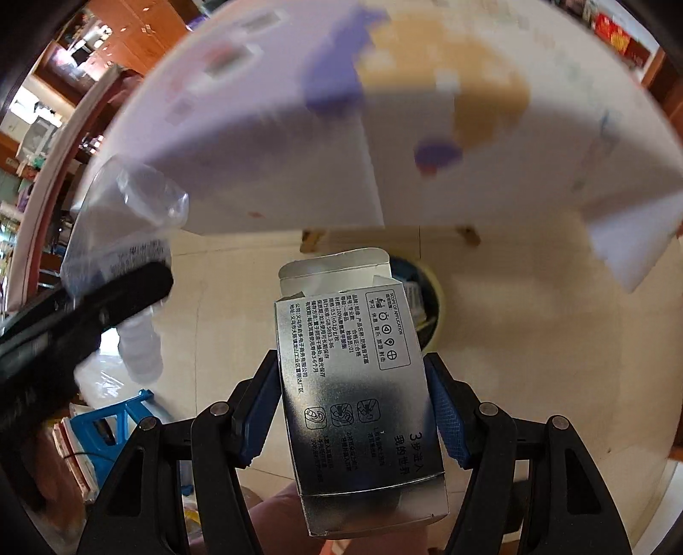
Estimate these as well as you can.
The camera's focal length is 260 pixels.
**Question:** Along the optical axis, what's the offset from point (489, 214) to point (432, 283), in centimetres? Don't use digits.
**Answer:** twenty-nine centimetres

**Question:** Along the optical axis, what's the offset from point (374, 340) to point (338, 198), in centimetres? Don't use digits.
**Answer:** eleven centimetres

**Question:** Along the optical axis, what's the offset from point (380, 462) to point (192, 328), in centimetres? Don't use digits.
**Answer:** seventy-three centimetres

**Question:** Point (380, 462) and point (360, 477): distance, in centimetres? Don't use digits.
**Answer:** one centimetre

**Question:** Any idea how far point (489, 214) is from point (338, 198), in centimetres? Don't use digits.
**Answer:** fifteen centimetres

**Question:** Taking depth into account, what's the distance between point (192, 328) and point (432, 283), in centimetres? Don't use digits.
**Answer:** eighty centimetres

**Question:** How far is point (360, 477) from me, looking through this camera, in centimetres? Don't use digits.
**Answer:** eight centimetres

